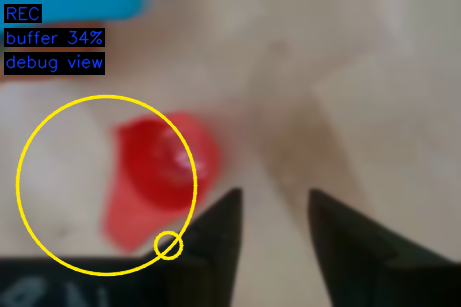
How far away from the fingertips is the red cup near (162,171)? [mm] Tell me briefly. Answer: My estimate: 93 mm.
